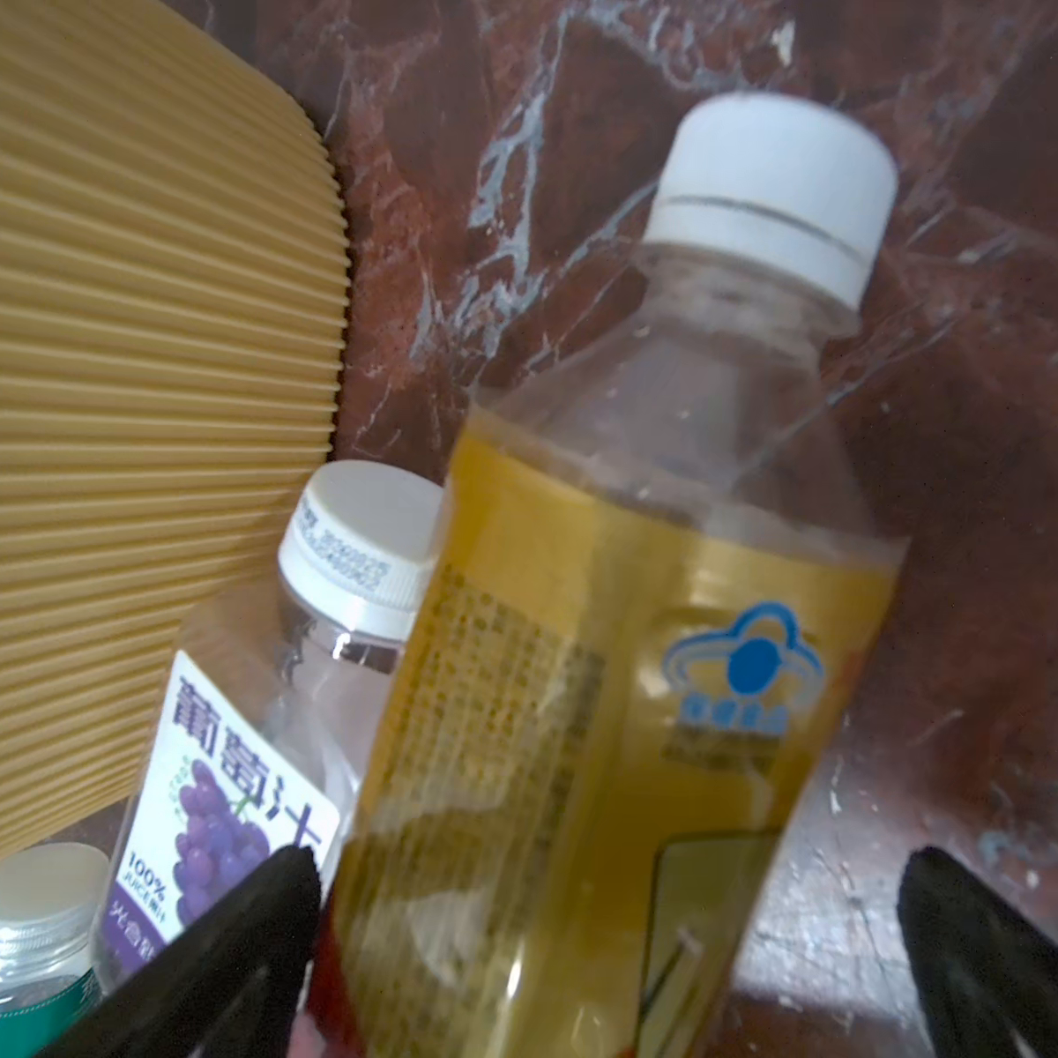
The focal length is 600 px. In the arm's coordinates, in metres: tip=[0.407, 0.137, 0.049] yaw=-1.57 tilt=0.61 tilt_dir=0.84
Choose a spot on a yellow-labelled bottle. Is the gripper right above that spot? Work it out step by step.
Yellow-labelled bottle: pixel (661, 589)
Going straight down, the gripper lands at: (595, 874)
Offset right in the picture ≈ 0.019 m
Offset up in the picture ≈ 0.047 m
Picture right, in the arm's axes = (cos(yaw), sin(yaw)) = (cos(-1.57), sin(-1.57)) = (0.001, -1.000)
Picture up, in the arm's axes = (-sin(yaw), cos(yaw)) = (1.000, 0.001)
Move = offset right · picture right + offset up · picture up = 0.019 · (0.001, -1.000) + 0.047 · (1.000, 0.001) = (0.047, -0.019) m
Goal = tip + move = (0.407, 0.137) + (0.047, -0.019) = (0.454, 0.118) m
Distance to move = √(0.047² + (-0.019)²) = 0.051 m
Lined up (within 0.02 m)? 0.051 ≥ 0.02, so no
